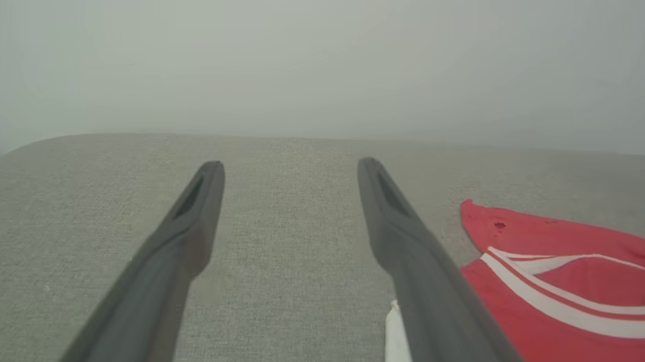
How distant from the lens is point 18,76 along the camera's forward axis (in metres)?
0.548

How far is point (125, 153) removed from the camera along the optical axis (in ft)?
1.288

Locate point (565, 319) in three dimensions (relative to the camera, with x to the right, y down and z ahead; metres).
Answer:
(0.157, 0.089, 0.228)

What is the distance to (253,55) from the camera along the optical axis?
0.551m

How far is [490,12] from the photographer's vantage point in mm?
536

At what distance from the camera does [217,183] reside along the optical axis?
0.096 metres

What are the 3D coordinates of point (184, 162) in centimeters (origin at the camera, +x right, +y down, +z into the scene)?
(-15.7, -2.1, 37.6)

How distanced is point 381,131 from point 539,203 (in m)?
0.330

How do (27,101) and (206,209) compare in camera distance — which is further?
(27,101)

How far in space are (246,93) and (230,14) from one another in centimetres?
13.6

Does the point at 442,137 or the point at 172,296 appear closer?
the point at 172,296

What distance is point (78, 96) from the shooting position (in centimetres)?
57.6

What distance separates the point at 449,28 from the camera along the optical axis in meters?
0.547

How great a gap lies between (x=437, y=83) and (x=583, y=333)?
465mm

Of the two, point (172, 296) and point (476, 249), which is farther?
point (476, 249)

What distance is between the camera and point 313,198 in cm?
33.1

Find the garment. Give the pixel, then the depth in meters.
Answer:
(592, 322), 0.226 meters

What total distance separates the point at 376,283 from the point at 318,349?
65 mm
